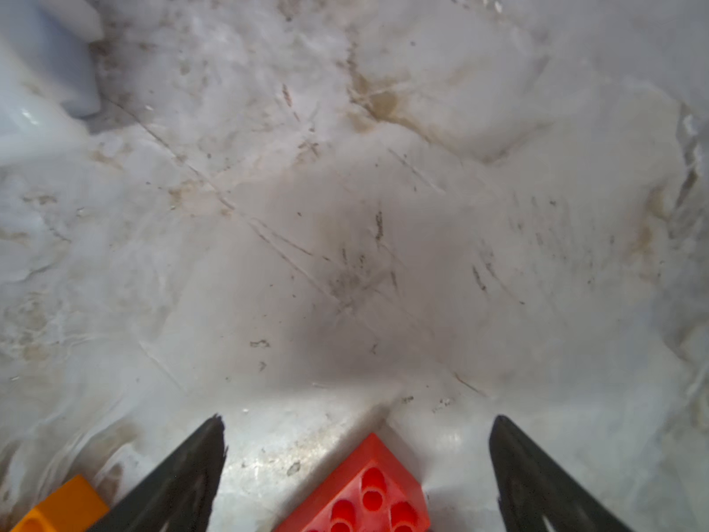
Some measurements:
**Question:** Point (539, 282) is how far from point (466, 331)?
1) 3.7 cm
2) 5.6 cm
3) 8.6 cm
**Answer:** 1

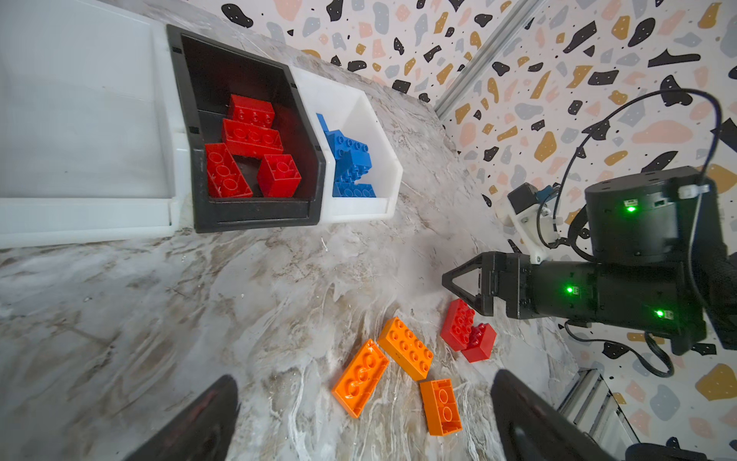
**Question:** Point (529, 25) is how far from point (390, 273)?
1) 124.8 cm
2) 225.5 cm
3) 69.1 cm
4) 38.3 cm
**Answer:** 3

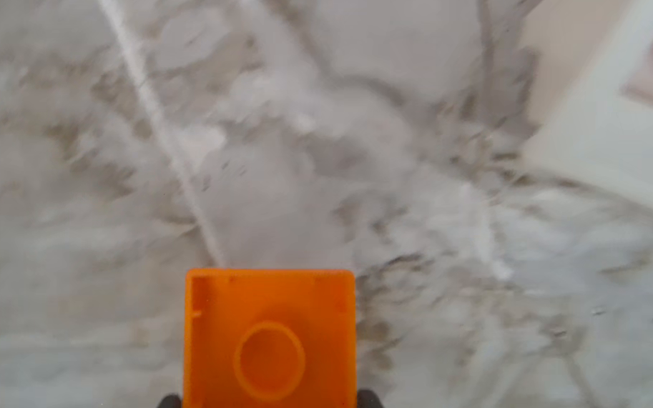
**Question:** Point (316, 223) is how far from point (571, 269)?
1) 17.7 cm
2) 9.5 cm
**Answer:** 2

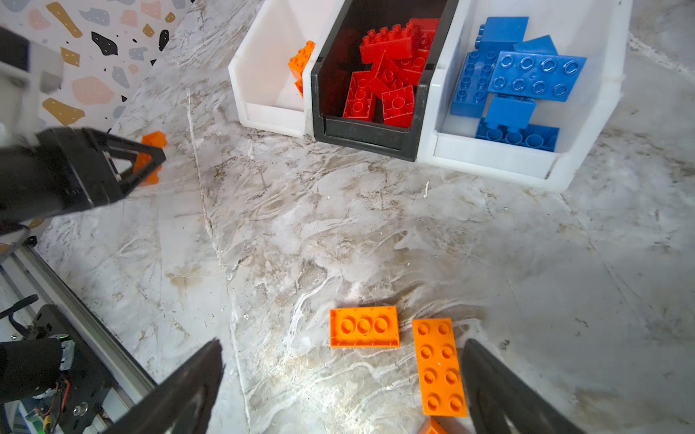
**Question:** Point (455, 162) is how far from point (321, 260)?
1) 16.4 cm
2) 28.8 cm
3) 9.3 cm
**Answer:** 1

